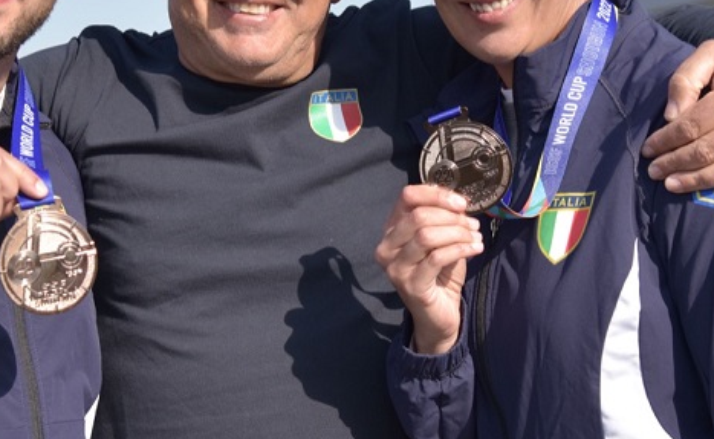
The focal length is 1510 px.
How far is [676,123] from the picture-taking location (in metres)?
2.41

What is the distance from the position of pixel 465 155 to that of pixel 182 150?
595mm

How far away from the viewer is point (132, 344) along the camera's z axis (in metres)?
2.81

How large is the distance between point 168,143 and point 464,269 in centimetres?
66

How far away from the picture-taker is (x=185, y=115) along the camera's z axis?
2.98m

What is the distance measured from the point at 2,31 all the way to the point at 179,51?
1.91 feet

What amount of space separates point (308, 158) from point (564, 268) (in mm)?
646

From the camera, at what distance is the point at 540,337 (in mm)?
2529

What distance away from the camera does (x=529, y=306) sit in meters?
2.55

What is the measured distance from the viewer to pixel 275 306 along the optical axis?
2845 mm

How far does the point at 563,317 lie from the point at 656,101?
0.39 meters

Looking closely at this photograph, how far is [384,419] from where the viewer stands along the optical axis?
2864 millimetres

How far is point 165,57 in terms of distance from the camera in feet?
10.4

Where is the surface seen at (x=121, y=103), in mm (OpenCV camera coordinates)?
(-475, -235, 3026)

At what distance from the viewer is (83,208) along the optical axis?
2828mm

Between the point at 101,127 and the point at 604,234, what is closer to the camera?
the point at 604,234

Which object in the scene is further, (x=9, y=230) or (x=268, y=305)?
(x=268, y=305)

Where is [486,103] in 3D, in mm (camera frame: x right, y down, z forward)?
(245, -220, 2885)

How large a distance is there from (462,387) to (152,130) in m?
0.81

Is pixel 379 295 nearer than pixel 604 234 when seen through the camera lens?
No

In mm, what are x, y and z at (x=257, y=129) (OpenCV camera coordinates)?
(-195, -177, 2957)
